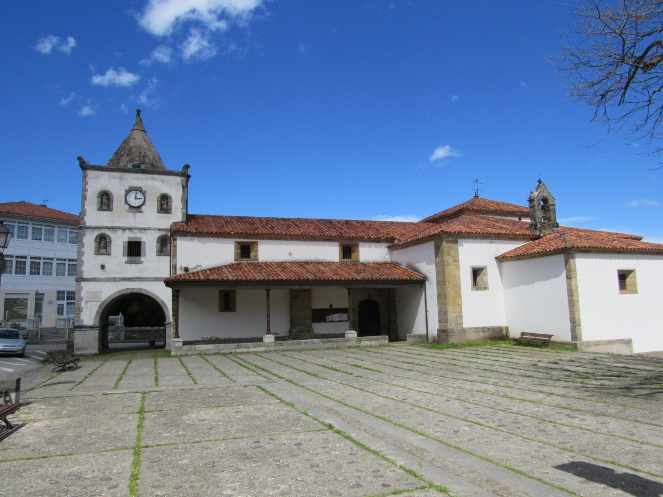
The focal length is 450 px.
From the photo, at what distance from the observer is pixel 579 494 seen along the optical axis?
151 inches

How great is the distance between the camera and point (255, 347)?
1802cm

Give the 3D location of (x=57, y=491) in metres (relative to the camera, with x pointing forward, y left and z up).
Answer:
(4.06, 2.46, -2.18)

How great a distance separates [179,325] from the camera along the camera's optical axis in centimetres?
1942

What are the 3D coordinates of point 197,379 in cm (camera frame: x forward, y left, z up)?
(1101, 326, -318)

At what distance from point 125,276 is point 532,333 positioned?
17.7 metres

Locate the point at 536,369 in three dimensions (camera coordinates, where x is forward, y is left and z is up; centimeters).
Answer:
(1133, -512, -303)

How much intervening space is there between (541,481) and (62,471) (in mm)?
4648

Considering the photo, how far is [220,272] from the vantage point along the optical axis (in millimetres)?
18984

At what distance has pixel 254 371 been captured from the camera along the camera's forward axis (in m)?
12.1

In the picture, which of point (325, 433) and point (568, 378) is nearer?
point (325, 433)

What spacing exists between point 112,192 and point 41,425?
56.0ft

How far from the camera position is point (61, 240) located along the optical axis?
3738 cm

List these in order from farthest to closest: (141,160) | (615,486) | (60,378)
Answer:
(141,160), (60,378), (615,486)

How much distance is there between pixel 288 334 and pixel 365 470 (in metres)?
16.7

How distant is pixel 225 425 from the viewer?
6.30m

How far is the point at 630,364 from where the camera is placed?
12062mm

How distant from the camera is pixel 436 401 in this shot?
768 centimetres

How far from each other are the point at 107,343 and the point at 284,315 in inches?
387

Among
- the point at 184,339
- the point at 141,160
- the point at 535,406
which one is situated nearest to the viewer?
the point at 535,406

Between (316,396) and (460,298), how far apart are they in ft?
37.8

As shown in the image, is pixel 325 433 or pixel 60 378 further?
pixel 60 378
